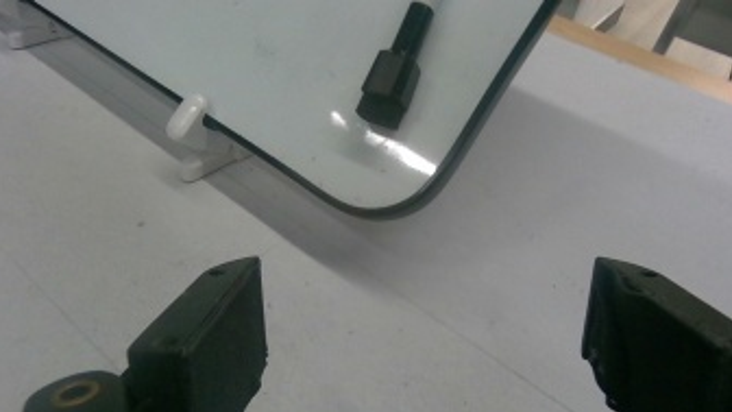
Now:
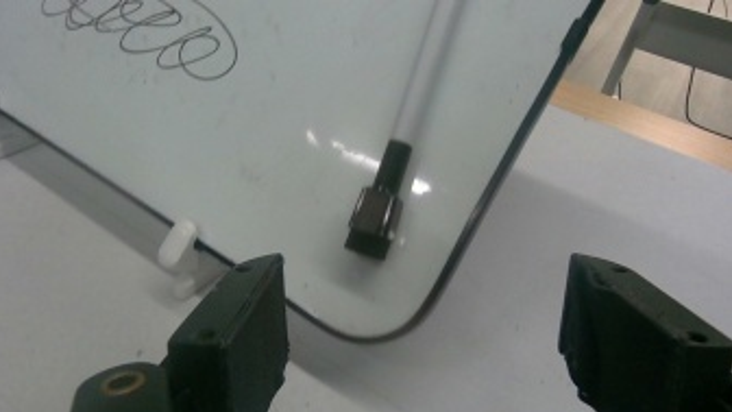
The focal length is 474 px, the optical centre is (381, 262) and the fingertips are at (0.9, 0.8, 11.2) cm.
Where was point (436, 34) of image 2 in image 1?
out of view
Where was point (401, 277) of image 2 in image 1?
[414, 148]
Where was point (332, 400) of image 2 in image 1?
[331, 281]
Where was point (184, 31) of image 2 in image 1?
out of view
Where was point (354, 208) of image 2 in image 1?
[368, 72]
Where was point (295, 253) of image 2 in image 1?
[304, 127]
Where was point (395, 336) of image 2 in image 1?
[402, 211]
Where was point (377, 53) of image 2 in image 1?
out of view
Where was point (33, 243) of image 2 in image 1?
[45, 122]
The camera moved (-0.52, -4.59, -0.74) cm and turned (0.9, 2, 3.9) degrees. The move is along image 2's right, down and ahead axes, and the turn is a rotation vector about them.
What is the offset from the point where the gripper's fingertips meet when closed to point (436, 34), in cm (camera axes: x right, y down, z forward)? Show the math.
Same point in image 1: out of view, so can't triangulate
Estimated depth ≈ 19.2 cm
Right of the camera = (x − centre x) × depth / focal length = (436 − 381) × 19.2 / 474 = 2.2 cm
Down from the camera = (y − centre y) × depth / focal length = (34 − 262) × 19.2 / 474 = -9.2 cm
From the fingertips = (right, down, depth) − fingertips = (2.2, -9.2, 19.2) − (0.9, 0.8, 11.2) = (1.3, -10.0, 8.0) cm
Would the fingertips close on that exact spot? no
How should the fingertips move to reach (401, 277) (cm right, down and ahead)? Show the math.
Same point in image 1: (414, 148)
Lens distortion: small
Without the rotation = (414, 148) rotated by (-0.9, -2, -3.9) degrees = (390, 155)
Shift in y = 155 − 277 = -122 px
Pixels from centre = 155 − 262 = -107 px
Depth = (focal length × move down − pixels from centre × move ahead) / shift = (474 × (-4.59) − (-107) × (-0.74)) / (-122) = (-2175.66 − 79.18) / (-122) = -2254.84 / (-122) = 18.5 cm
Right of the camera = (x − centre x) × depth / focal length = (401 − 381) × 18.5 / 474 = 0.8 cm
Down from the camera = (y − centre y) × depth / focal length = (277 − 262) × 18.5 / 474 = 0.6 cm
From the fingertips = (right, down, depth) − fingertips = (0.8, 0.6, 18.5) − (0.9, 0.8, 11.2) = (-0.1, -0.2, 7.3) cm
Would the fingertips close on that exact spot? no
